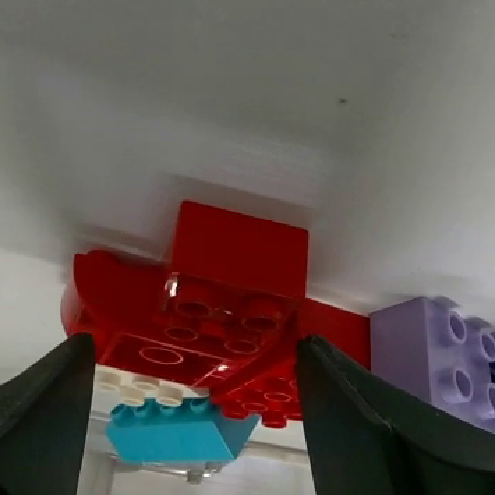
Would a move to the left bring the gripper in line with the lego @ [148, 434]?
Answer: Yes
Would a move to the left bring the gripper in line with the lilac brick @ [437, 354]?
Answer: No
How far forward is the lego @ [148, 434], measured from the fingertips along where the gripper points? (Unit: m) Tell me briefly.
Answer: Measured along the approach axis, the fingertips are short of the lego @ [148, 434] by 0.011m.
What's the camera depth reading for the lilac brick @ [437, 354]? (Unit: m) Tell me briefly.
Answer: Along the camera's viewing axis, the lilac brick @ [437, 354] is 0.145m out.
